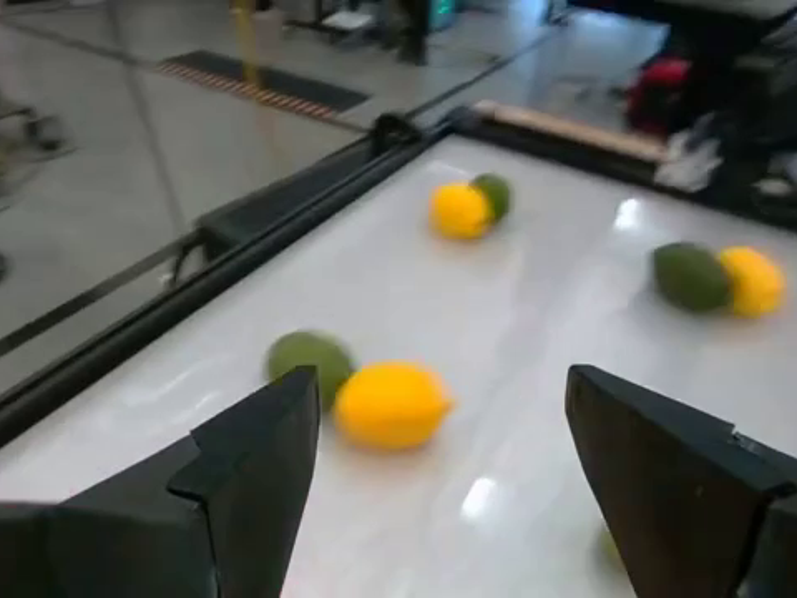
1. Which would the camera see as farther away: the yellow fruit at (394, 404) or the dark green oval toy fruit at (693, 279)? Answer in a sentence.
Of the yellow fruit at (394, 404) and the dark green oval toy fruit at (693, 279), the camera is farther from the dark green oval toy fruit.
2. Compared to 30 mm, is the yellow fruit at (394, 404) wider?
yes
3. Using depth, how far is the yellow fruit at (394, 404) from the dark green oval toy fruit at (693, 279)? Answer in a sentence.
The dark green oval toy fruit at (693, 279) lies at a distance from the yellow fruit at (394, 404) of about 29.8 cm.
